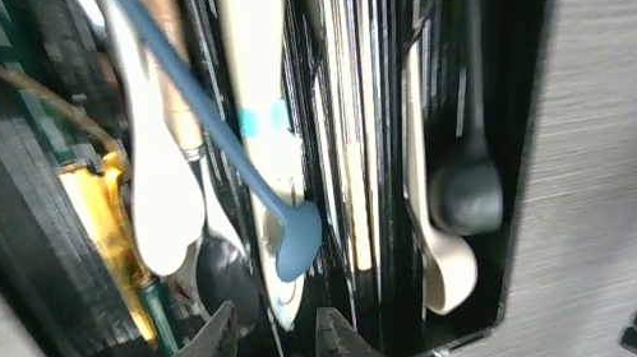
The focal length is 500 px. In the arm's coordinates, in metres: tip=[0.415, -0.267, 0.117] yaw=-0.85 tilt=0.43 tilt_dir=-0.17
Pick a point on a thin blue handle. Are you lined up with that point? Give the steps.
Thin blue handle: pixel (221, 134)
Going straight down, the gripper lands at: (215, 186)
Gap right in the image ≈ 0.001 m
Gap up in the image ≈ 0.028 m
Image right, in the arm's axes = (cos(yaw), sin(yaw)) = (cos(-0.85), sin(-0.85)) = (0.660, -0.751)
Image up, in the arm's axes = (-sin(yaw), cos(yaw)) = (0.751, 0.660)
Move = gap right × image right + gap up × image up = 0.001 × (0.660, -0.751) + 0.028 × (0.751, 0.660) = (0.022, 0.018) m
Goal = tip + move = (0.415, -0.267) + (0.022, 0.018) = (0.437, -0.249) m
Distance to move = √(0.022² + 0.018²) = 0.028 m
Lined up (within 0.02 m)? 0.028 ≥ 0.02, so no
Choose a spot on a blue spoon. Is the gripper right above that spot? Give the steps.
Blue spoon: pixel (300, 239)
Going straight down, the gripper lands at: (215, 186)
Gap right in the image ≈ 0.035 m
Gap up in the image ≈ -0.028 m
Image right, in the arm's axes = (cos(yaw), sin(yaw)) = (cos(-0.85), sin(-0.85)) = (0.660, -0.751)
Image up, in the arm's axes = (-sin(yaw), cos(yaw)) = (0.751, 0.660)
Move = gap right × image right + gap up × image up = 0.035 × (0.660, -0.751) + (-0.028) × (0.751, 0.660) = (0.002, -0.045) m
Goal = tip + move = (0.415, -0.267) + (0.002, -0.045) = (0.417, -0.312) m
Distance to move = √(0.002² + (-0.045)²) = 0.045 m
Lined up (within 0.02 m)? 0.045 ≥ 0.02, so no
